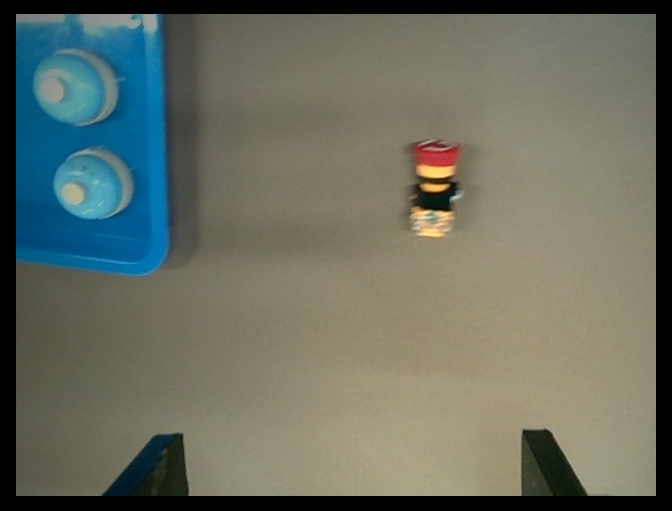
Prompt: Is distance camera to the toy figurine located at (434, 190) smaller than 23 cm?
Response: Nope.

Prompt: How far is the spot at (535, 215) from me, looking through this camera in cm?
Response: 48.7 cm.

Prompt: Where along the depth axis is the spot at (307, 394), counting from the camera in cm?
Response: 59.9 cm.

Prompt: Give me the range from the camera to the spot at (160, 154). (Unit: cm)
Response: 50.3 cm.

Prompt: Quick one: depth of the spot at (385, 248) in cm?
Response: 52.5 cm.

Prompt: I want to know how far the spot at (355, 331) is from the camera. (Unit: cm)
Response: 56.2 cm.

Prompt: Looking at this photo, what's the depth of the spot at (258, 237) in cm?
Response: 54.7 cm.

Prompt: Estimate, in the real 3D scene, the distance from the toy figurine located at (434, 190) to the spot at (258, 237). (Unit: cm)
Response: 17.6 cm.

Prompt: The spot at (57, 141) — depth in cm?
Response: 55.1 cm.

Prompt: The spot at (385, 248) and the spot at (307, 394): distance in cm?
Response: 18.3 cm.

